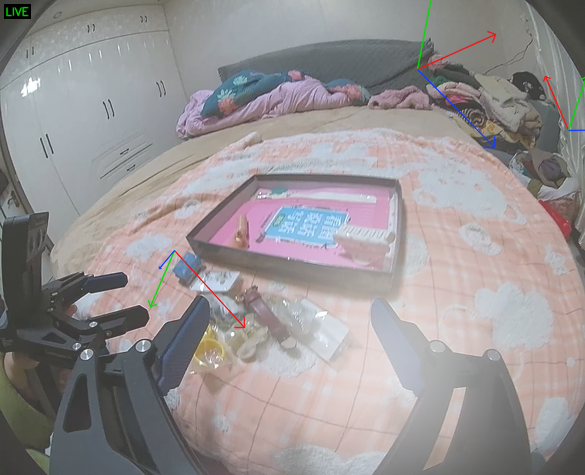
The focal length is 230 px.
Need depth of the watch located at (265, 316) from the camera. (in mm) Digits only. 226
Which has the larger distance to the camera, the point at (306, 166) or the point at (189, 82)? point at (189, 82)
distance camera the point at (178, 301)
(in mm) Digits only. 290
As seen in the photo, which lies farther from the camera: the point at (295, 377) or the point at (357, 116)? point at (357, 116)
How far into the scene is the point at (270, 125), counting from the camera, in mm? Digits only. 1162
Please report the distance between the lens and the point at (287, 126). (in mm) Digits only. 1057
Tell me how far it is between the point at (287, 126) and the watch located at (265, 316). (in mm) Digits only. 1068
